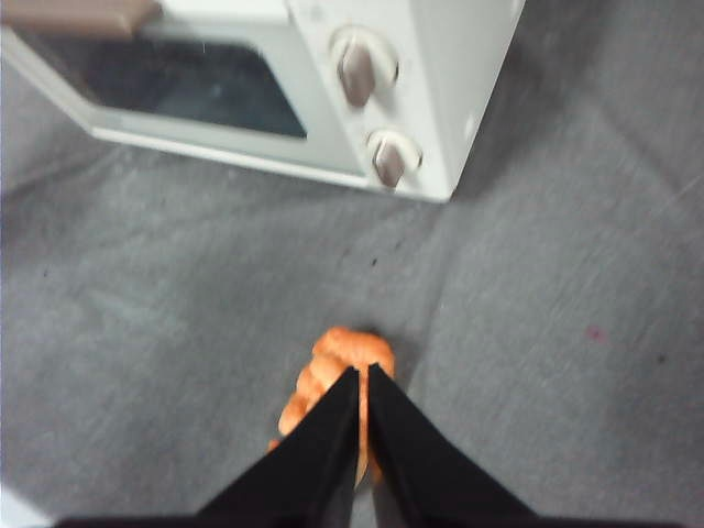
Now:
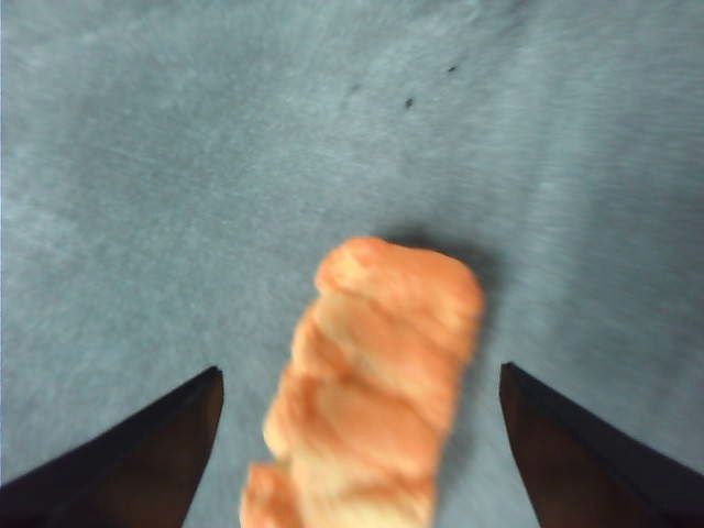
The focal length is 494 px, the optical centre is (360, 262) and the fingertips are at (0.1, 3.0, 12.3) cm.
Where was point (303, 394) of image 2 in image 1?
[299, 403]
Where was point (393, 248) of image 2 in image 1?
[350, 332]
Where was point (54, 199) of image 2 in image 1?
[177, 309]
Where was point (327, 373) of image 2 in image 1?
[311, 394]
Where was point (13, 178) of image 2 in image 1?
[155, 297]
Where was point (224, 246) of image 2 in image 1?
[268, 336]
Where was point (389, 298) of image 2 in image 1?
[346, 357]
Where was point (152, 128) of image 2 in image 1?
[236, 272]
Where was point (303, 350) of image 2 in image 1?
[302, 383]
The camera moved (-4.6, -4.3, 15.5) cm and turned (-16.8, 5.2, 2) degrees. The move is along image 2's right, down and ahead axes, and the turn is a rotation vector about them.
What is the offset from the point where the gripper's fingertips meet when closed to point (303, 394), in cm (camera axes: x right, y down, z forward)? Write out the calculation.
Match in image 1: (299, 403)
Lens distortion: small
Corrected for the turn = (299, 403) rotated by (16.8, -5.2, -2) degrees = (258, 258)
Disparity in y = 258 − 394 = -136 px
Pixels from centre = 258 − 262 = -4 px
Depth = (focal length × move down − pixels from centre × move ahead) ÷ disparity = (494 × (-4.3) − (-4) × 15.5) ÷ (-136) = (-2124.2 − (-62)) ÷ (-136) = -2062.2 ÷ (-136) = 15.2 cm
Right of the camera = (x − centre x) × depth ÷ focal length = (303 − 360) × 15.2 ÷ 494 = -1.8 cm
Down from the camera = (y − centre y) × depth ÷ focal length = (394 − 262) × 15.2 ÷ 494 = 4.1 cm
From the fingertips = (right, down, depth) − fingertips = (-1.8, 4.1, 15.2) − (0.1, 3.0, 12.3) = (-1.9, 1.1, 2.9) cm
Between the fingers? no
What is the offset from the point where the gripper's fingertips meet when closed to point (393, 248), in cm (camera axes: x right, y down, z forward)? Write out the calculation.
Match in image 1: (350, 332)
Lens distortion: small
Corrected for the turn = (350, 332) rotated by (16.8, -5.2, -2) degrees = (304, 187)
Disparity in x = 304 − 393 = -89 px
Pixels from centre = 304 − 360 = -56 px
Depth = (focal length × move right − pixels from centre × move ahead) ÷ disparity = (494 × (-4.6) − (-56) × 15.5) ÷ (-89) = (-2272.4 − (-868)) ÷ (-89) = -1404.4 ÷ (-89) = 15.8 cm
Right of the camera = (x − centre x) × depth ÷ focal length = (393 − 360) × 15.8 ÷ 494 = 1.1 cm
Down from the camera = (y − centre y) × depth ÷ focal length = (248 − 262) × 15.8 ÷ 494 = -0.4 cm
From the fingertips = (right, down, depth) − fingertips = (1.1, -0.4, 15.8) − (0.1, 3.0, 12.3) = (1.0, -3.4, 3.5) cm
Between the fingers? no
